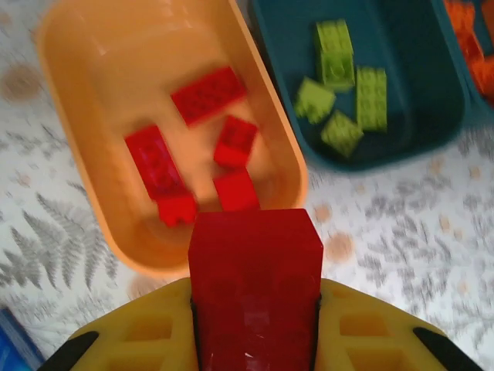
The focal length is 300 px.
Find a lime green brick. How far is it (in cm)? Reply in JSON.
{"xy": [342, 134], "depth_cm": 29.3}
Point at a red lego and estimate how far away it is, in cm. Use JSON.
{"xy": [201, 100], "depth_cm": 28.1}
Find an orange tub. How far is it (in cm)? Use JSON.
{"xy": [116, 57], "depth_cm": 29.4}
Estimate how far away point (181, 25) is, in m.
0.301
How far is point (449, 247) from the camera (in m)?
0.314
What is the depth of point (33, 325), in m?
0.269
